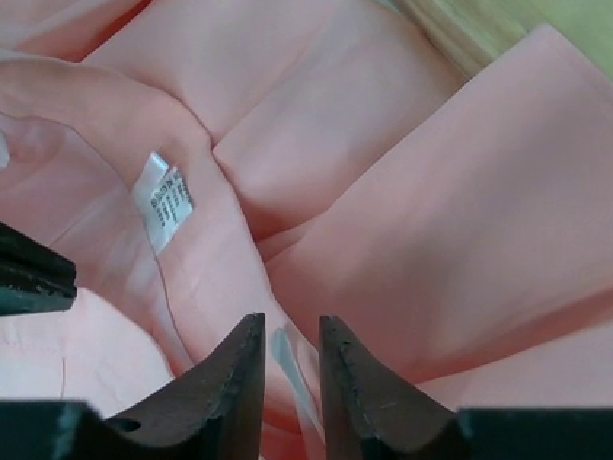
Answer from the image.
### depth check: the spot at (101, 109) vs the spot at (462, 323), which is farther
the spot at (101, 109)

### Work out how far the spot at (462, 323) is from the spot at (396, 271). [inches]
~1.1 inches

### the spot at (414, 92) further than 4 inches from cam
Yes or no?
yes

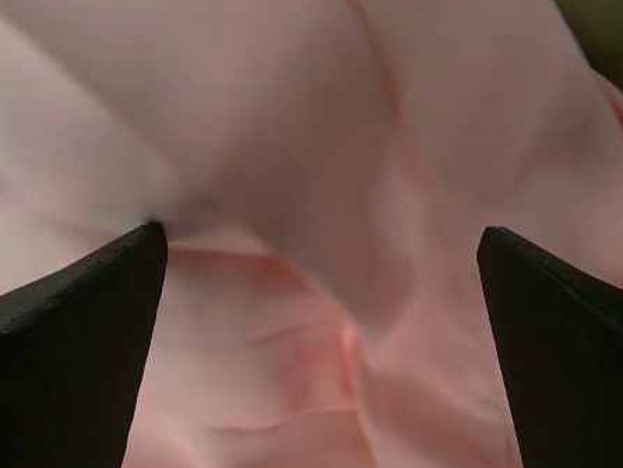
### depth check: the spot at (25, 109) vs the spot at (56, 320), which is farther
the spot at (25, 109)

### Work out how far the spot at (435, 173) is from the spot at (271, 109). [inches]
~2.0 inches

### the spot at (271, 109) further than 3 inches from cam
Yes or no?
yes

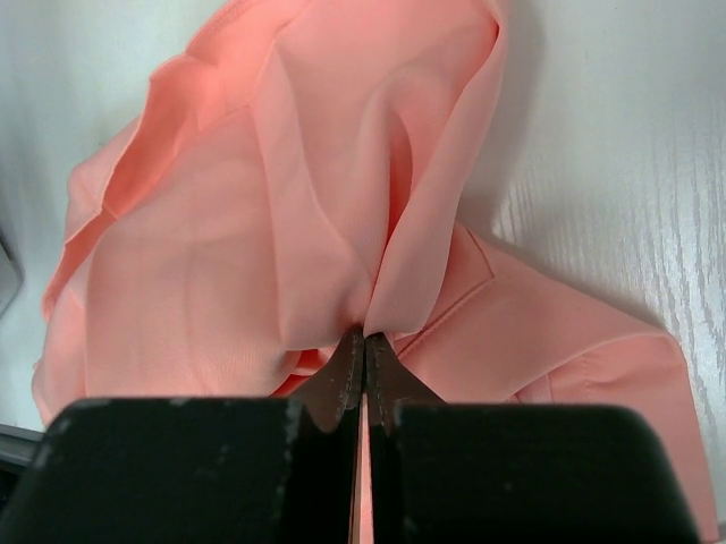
### depth check: the spot at (182, 65) vs the spot at (379, 75), which is farther
the spot at (182, 65)

### Work out how far the spot at (414, 59) is from the spot at (379, 75). [inches]
~0.6 inches

### the spot at (642, 31) further than 8.5 inches from cam
Yes or no?
no

